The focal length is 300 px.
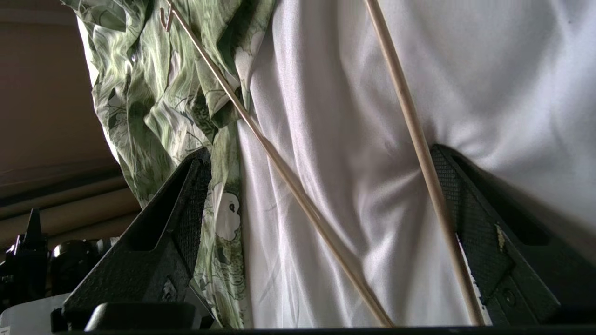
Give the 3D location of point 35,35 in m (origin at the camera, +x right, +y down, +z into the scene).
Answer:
(-1.122, -0.568, 1.266)

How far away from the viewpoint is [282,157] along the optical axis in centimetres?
17.8

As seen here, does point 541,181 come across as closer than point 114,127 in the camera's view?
Yes

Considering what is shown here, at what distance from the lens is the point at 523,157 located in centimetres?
8.5

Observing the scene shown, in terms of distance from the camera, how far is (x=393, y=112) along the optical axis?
11.5 centimetres

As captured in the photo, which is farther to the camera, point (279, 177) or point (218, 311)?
point (218, 311)

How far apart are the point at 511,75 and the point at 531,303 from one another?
59 mm

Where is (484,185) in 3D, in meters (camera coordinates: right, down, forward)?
(0.054, 0.005, 0.087)

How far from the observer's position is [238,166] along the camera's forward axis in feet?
0.772

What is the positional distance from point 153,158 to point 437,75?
15.36 inches

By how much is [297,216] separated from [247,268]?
0.111 m

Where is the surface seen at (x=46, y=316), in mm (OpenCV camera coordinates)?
(-358, 210, 422)

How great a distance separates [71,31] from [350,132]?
1.711 meters

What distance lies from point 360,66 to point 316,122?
0.036 metres

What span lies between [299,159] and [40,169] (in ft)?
5.277

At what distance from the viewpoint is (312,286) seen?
18.1 centimetres

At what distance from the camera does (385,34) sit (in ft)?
0.359

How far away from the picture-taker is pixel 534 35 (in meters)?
0.077

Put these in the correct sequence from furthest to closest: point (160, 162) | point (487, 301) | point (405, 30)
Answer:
point (160, 162)
point (405, 30)
point (487, 301)

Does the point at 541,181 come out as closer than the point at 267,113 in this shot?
Yes

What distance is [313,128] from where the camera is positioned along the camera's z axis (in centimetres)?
15.0

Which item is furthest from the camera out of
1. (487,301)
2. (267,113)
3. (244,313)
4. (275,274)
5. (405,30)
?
(244,313)

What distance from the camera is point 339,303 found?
16.2 cm
